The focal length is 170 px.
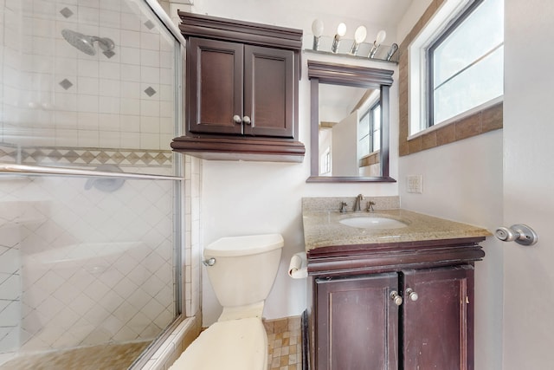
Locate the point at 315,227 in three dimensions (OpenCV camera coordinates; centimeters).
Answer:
(18, 20, 80)

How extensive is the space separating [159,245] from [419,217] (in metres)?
1.64

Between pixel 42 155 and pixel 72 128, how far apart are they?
0.69 ft

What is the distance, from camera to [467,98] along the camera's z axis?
0.91 m

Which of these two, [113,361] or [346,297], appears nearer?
[346,297]

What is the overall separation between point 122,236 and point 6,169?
2.42 ft

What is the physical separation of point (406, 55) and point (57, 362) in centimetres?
287

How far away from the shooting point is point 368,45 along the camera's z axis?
123cm

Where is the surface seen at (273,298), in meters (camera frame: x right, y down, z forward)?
(-0.02, 0.81, 1.22)

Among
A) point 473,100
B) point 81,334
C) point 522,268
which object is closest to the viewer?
point 522,268

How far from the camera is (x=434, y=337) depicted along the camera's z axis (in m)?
0.67

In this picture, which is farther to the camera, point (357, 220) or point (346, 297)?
point (357, 220)

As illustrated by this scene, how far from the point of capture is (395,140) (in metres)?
1.30

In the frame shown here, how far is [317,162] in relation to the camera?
1.22 metres

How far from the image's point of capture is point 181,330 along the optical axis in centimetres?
101

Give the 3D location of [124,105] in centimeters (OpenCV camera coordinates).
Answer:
(-100, -52, 112)

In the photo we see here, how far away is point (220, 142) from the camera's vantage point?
89 cm

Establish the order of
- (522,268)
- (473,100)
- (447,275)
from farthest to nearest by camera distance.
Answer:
(473,100), (447,275), (522,268)

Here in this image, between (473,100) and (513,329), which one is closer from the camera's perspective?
(513,329)

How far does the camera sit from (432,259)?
67cm

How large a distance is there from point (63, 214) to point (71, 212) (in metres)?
0.04

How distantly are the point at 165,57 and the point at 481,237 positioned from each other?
193cm

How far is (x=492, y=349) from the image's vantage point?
75 cm
